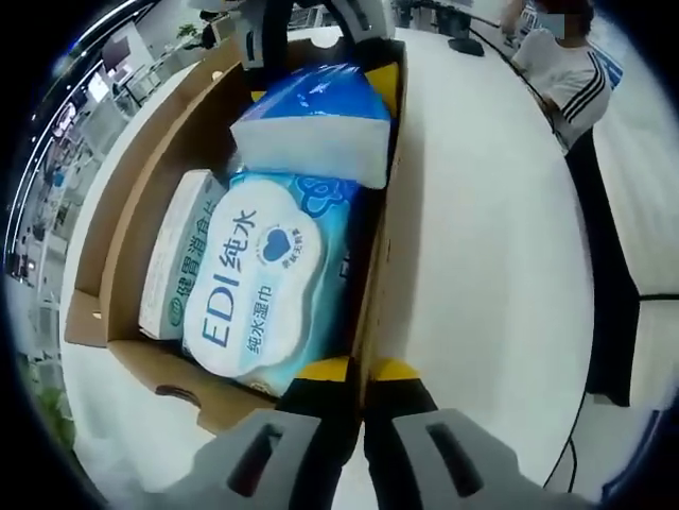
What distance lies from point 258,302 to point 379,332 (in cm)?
8.9

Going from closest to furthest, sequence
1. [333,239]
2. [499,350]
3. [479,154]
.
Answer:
[333,239] < [499,350] < [479,154]

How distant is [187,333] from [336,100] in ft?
0.503

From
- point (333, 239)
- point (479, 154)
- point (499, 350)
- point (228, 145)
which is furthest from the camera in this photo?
point (479, 154)

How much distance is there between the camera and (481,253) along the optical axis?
0.163 m

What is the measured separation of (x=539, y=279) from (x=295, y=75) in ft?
0.858

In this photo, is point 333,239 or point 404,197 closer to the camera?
point 333,239

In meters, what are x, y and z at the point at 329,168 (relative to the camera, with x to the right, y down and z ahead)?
(-0.013, -0.054, 0.125)

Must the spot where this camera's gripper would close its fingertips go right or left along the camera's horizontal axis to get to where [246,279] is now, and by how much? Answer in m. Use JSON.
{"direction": "left", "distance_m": 0.049}

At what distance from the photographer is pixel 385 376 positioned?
0.269ft

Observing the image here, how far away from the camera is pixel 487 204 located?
0.574 feet

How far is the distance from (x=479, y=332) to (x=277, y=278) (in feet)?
0.480

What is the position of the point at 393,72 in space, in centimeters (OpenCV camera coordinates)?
(2.6, -11.8, 10.4)

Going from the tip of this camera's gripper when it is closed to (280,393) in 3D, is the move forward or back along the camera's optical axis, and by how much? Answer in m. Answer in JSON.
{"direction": "back", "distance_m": 0.029}

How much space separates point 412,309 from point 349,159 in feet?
0.356

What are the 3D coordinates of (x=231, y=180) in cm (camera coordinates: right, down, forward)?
(-8.3, -5.5, 13.3)

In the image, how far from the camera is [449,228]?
0.558 ft

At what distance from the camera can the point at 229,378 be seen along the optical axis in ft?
0.312

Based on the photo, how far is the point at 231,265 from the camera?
10.4cm

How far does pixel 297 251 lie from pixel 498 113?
0.326 meters

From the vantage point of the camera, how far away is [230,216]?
0.112 m

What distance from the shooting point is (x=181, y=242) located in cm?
11.0

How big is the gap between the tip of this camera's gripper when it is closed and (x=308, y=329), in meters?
0.035

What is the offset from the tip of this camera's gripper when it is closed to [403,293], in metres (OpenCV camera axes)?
(0.040, -0.026, 0.034)

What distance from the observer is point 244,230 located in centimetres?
10.9

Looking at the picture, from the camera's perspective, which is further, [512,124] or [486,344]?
[512,124]

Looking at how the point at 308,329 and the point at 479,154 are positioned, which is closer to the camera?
the point at 308,329
